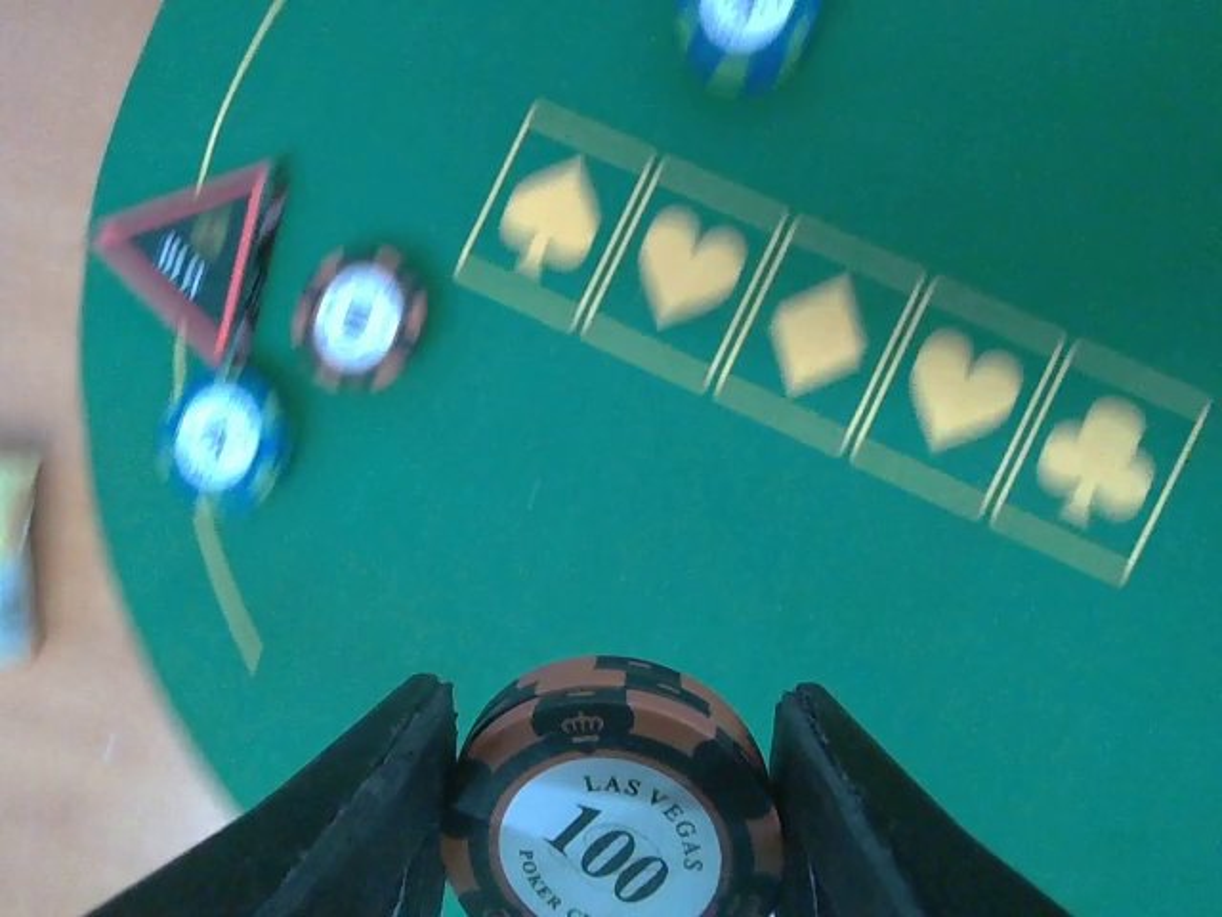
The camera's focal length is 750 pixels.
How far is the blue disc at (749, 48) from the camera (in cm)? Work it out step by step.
Real size: about 3.6 cm
Edges: (684, 48), (806, 48)
Size in the image = 806 - 684 = 122 px
Distance from the camera = focal length * real size / size in the image = 750 * 3.6 / 122 = 22.1 cm
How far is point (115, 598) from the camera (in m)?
0.249
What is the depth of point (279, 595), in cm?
24.2
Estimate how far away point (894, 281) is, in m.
0.226
